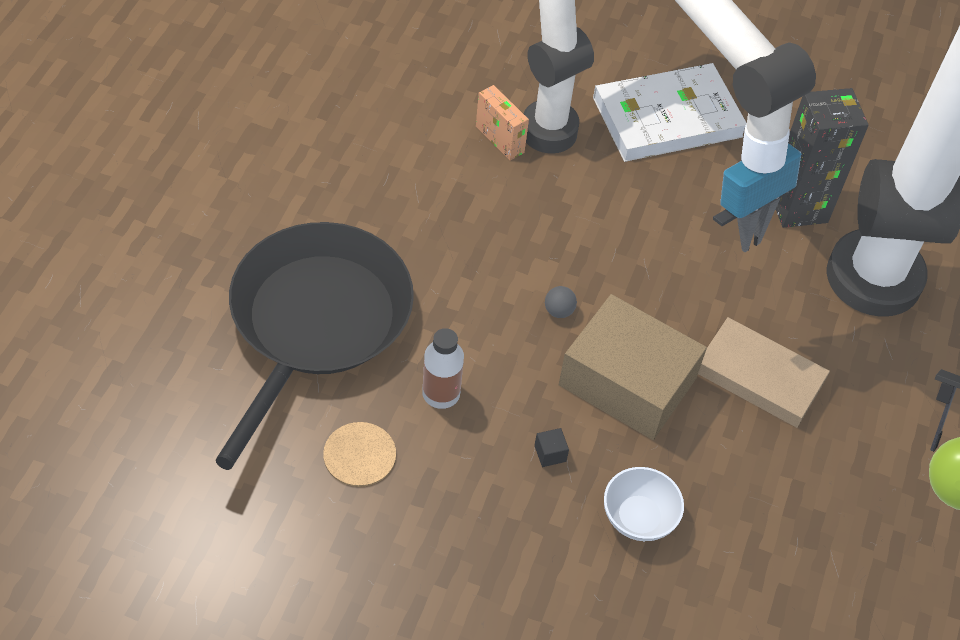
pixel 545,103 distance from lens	2.06 meters.
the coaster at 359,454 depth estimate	1.80 meters.
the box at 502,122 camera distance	2.06 meters.
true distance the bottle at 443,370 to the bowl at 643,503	0.30 meters.
